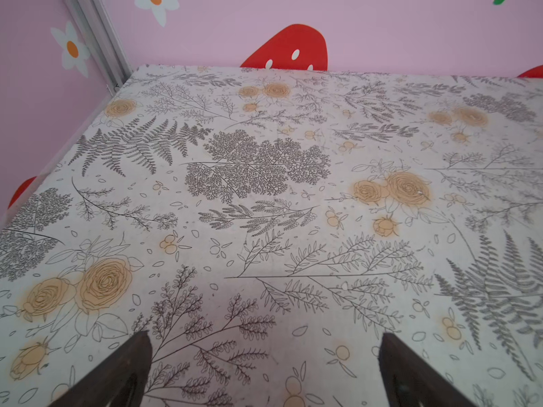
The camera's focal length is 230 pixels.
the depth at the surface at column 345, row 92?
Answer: roughly 288 millimetres
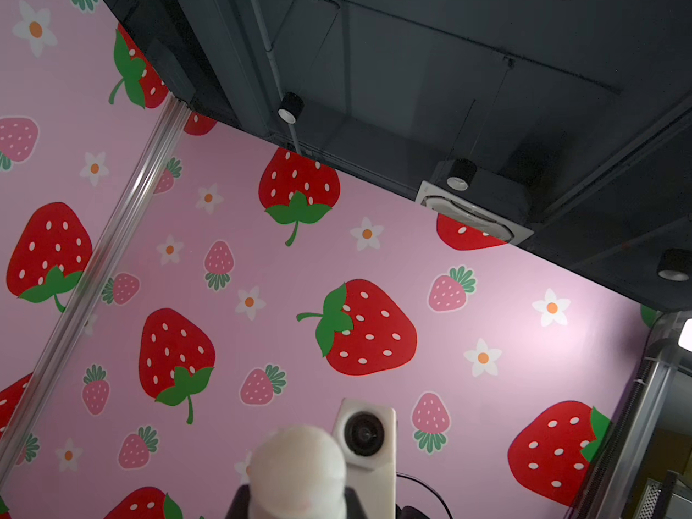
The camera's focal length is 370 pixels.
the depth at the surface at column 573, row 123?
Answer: roughly 2736 millimetres
